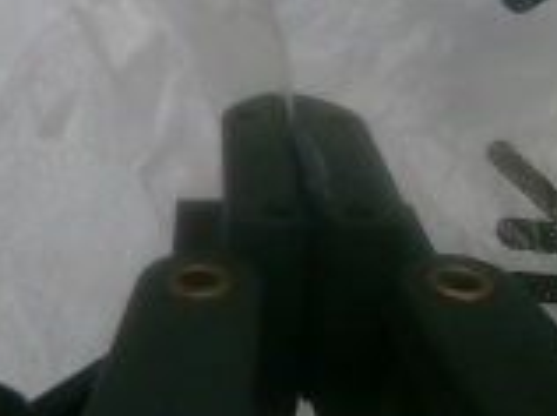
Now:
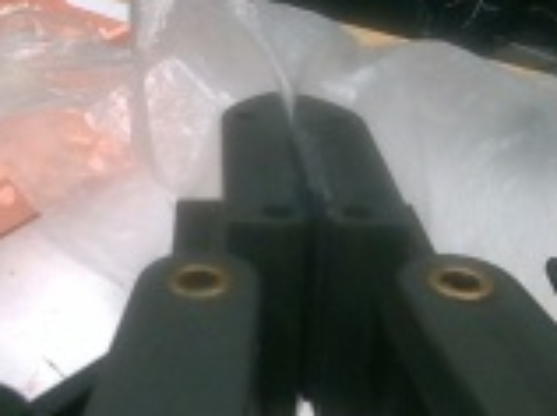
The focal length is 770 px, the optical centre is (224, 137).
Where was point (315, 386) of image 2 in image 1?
on the gripper
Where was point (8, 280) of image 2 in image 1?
out of view
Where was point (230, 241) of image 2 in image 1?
on the gripper
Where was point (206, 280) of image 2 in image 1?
on the gripper
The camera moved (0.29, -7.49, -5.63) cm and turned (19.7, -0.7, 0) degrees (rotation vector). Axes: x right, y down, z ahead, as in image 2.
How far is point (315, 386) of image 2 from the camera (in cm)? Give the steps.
Match in image 1: it moves with the camera, so can't triangulate
Depth ≈ 8.3 cm
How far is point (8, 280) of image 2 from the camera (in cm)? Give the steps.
Match in image 1: out of view, so can't triangulate
Depth ≈ 35.3 cm
